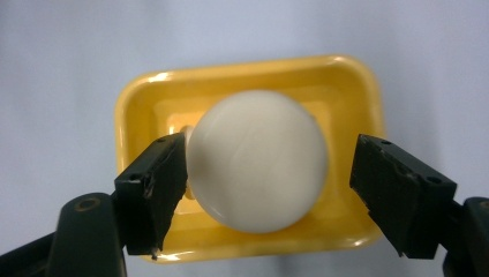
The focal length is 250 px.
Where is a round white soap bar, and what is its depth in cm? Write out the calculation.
Position in the image: (257, 155)
Opposite edges: (257, 91), (257, 232)
Apparent size = 232 - 91 = 141 px
Physical size ≈ 6.3 cm
Depth = focal length * physical size / apparent size = 250 * 6.3 / 141 = 11.2 cm
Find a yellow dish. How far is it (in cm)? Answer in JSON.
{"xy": [165, 100], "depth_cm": 14.0}
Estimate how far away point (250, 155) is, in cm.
11.0
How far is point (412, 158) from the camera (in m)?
0.07
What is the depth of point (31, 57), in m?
0.16
